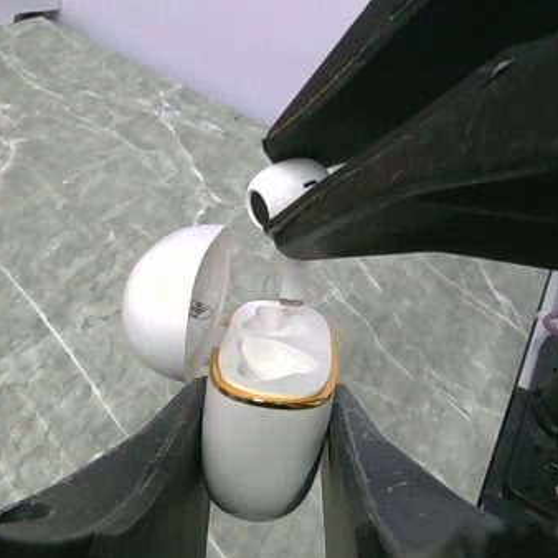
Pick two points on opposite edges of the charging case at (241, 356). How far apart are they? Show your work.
True span ≈ 5.1 cm
Opposite edges: (175, 232), (310, 487)
Apparent span = √((310 − 175)² + (487 − 232)²) = 289 px
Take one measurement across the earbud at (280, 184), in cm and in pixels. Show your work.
True span ≈ 1.6 cm
Opposite edges: (249, 211), (309, 160)
Apparent span = √((309 − 249)² + (211 − 160)²) = 79 px
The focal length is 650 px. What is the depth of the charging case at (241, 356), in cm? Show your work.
Depth = focal length × true span ÷ apparent span = 650 × 5.1 ÷ 289 = 11.5 cm
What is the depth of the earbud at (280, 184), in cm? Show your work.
Depth = focal length × true span ÷ apparent span = 650 × 1.6 ÷ 79 = 13.2 cm
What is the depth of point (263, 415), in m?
0.102
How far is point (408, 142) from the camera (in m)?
0.091
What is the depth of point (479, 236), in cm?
11.7
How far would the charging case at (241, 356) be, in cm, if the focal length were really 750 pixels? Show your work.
Depth = focal length × true span ÷ apparent span = 750 × 5.1 ÷ 289 = 13.2 cm
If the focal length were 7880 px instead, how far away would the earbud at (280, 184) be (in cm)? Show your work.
Depth = focal length × true span ÷ apparent span = 7880 × 1.6 ÷ 79 = 159.6 cm
